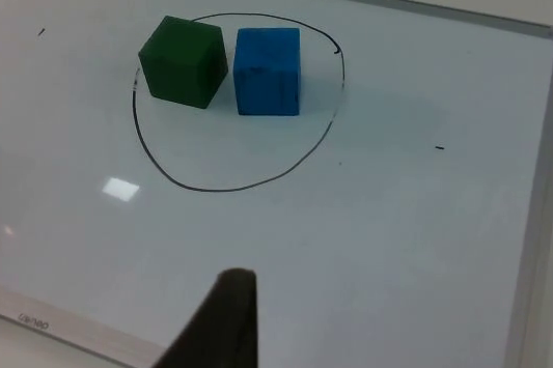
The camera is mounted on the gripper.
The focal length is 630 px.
1. I'm about to grab the blue cube near x=267, y=61. How wide is it?
The blue cube near x=267, y=61: about 2.0 inches.
